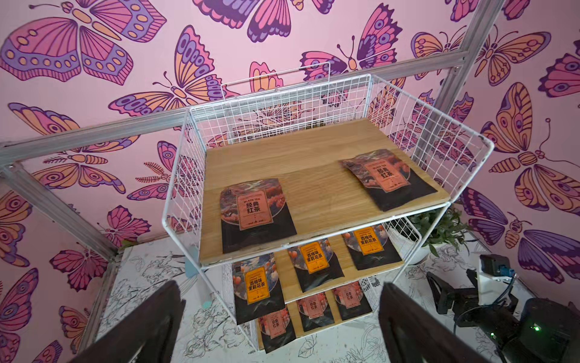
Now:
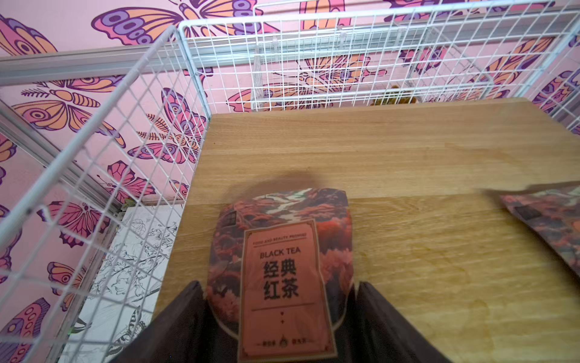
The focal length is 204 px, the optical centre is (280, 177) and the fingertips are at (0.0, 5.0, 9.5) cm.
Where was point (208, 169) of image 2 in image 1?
[212, 175]
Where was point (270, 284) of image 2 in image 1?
[249, 209]
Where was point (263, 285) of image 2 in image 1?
[246, 209]
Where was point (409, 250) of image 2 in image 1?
[305, 187]
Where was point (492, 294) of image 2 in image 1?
[334, 194]
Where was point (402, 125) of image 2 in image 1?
[308, 139]
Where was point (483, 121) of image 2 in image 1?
[346, 131]
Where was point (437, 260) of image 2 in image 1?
[316, 188]
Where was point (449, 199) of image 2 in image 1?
[324, 166]
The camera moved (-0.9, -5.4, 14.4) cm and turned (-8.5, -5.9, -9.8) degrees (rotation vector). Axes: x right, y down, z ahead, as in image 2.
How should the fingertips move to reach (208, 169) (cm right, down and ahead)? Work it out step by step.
In image 1: (212, 175)
Lens distortion: small, but non-square pixels can throw off triangulation
Estimated depth ≈ 14.3 cm
Right of the camera = (x − centre x) × depth ÷ focal length = (208 − 280) × 14.3 ÷ 204 = -5.0 cm
Down from the camera = (y − centre y) × depth ÷ focal length = (169 − 177) × 14.3 ÷ 204 = -0.6 cm
From the fingertips = (right, down, depth) − fingertips = (-5.0, -0.6, 14.3) − (0.0, 5.0, 9.5) = (-5.0, -5.6, 4.8) cm
Would closing now pinch that exact spot? no
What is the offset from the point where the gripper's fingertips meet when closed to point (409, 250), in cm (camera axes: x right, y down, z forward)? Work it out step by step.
In image 1: (305, 187)
Lens distortion: small
Without the rotation = (305, 187) rotated by (8.5, 5.9, 9.8) degrees = (327, 163)
Shift in y = 163 − 250 = -87 px
Pixels from centre = 163 − 177 = -14 px
Depth = (focal length × move down − pixels from centre × move ahead) ÷ shift = (204 × (-5.4) − (-14) × 14.4) ÷ (-87) = (-1101.6 − (-201.6)) ÷ (-87) = -900 ÷ (-87) = 10.3 cm
Right of the camera ≈ 6.5 cm
Down from the camera ≈ 3.5 cm
From the fingertips = (right, down, depth) − fingertips = (6.5, 3.5, 10.3) − (0.0, 5.0, 9.5) = (6.5, -1.5, 0.8) cm
Would closing now pinch that exact spot? no
